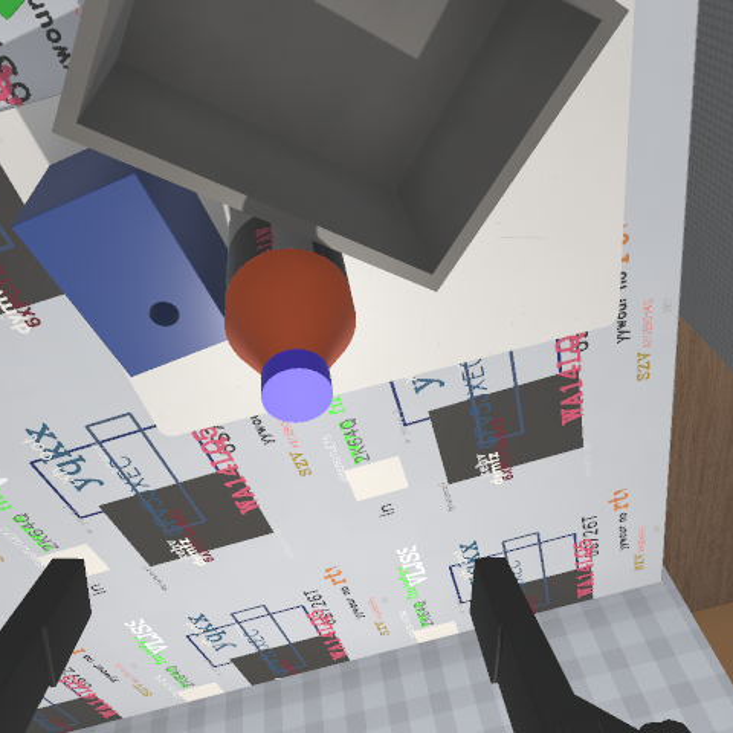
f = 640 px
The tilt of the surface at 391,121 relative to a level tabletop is 0°.
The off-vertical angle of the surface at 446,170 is 0°.
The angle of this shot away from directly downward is 39°.
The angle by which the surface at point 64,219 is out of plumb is 90°.
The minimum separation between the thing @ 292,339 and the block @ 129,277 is 0.9 cm.
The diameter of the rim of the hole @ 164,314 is 1.6 cm.
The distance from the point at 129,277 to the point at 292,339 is 11.0 cm.
